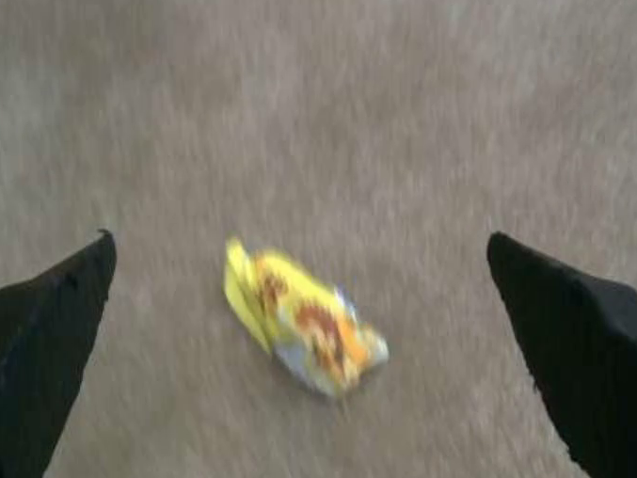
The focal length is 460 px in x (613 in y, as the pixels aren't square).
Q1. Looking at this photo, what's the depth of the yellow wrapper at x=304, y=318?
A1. 32.2 cm.

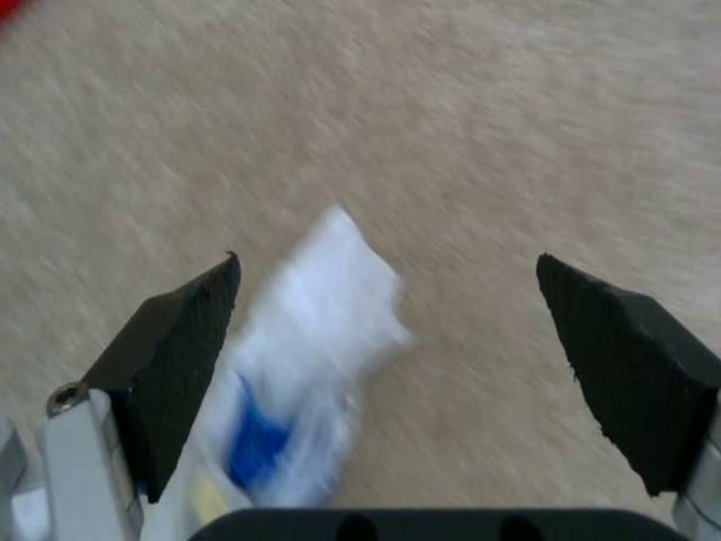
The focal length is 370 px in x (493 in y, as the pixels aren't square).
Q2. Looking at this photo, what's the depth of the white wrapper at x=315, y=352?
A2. 23.6 cm.

